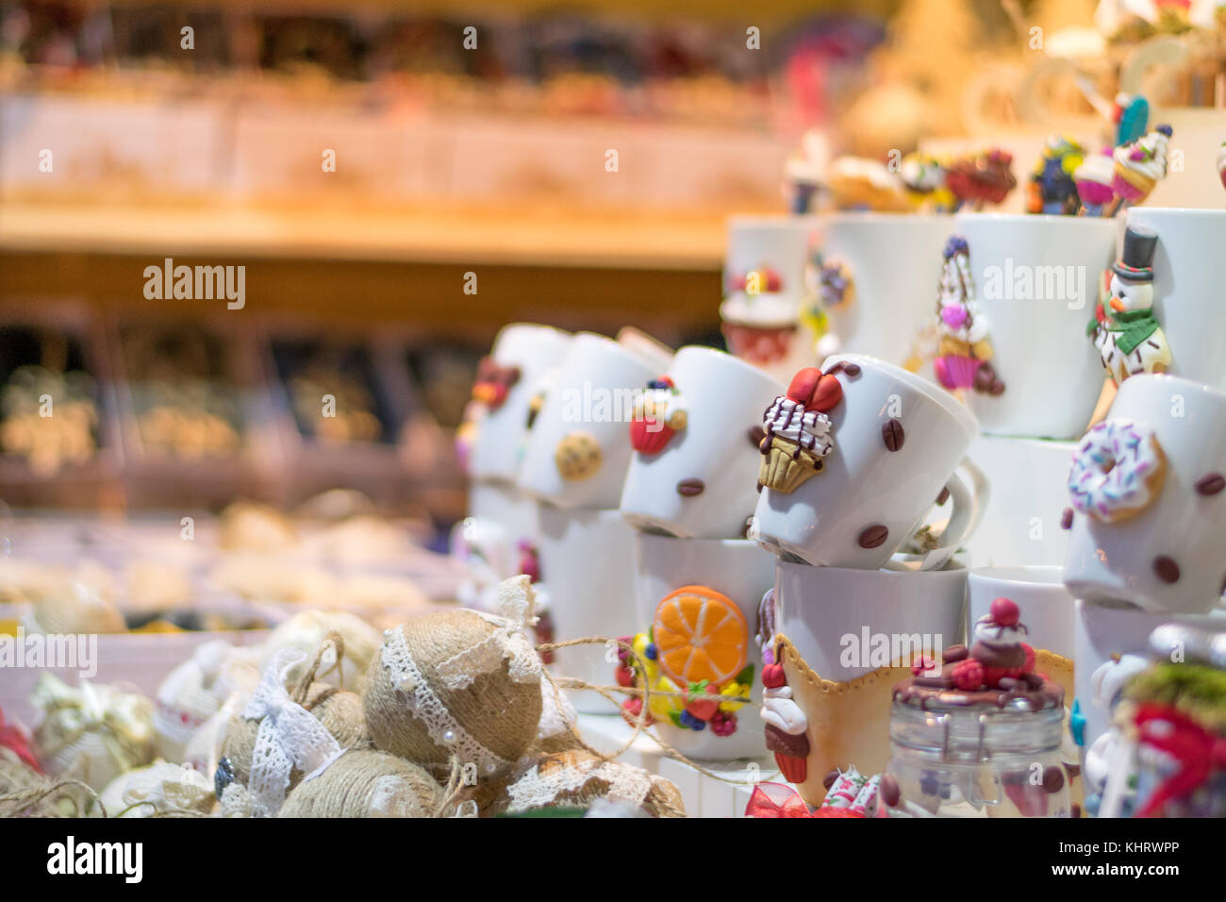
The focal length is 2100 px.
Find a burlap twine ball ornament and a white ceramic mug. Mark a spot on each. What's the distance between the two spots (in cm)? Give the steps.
Burlap twine ball ornament: at (580, 786), depth ≈ 85.7 cm
White ceramic mug: at (856, 652), depth ≈ 88.1 cm
Difference in the image plane ≈ 12.7 cm
Depth difference = 88.1 - 85.7 = 2.4 cm
Total distance = √(difference in the image plane² + depth difference²) = √(12.7² + 2.4²) = 12.9 cm
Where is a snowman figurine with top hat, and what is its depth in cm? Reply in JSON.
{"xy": [1131, 313], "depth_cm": 88.3}
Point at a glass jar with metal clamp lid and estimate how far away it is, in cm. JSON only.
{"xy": [979, 731], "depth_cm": 79.4}
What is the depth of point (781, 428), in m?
0.86
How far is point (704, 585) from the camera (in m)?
0.98
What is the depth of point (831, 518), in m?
0.87
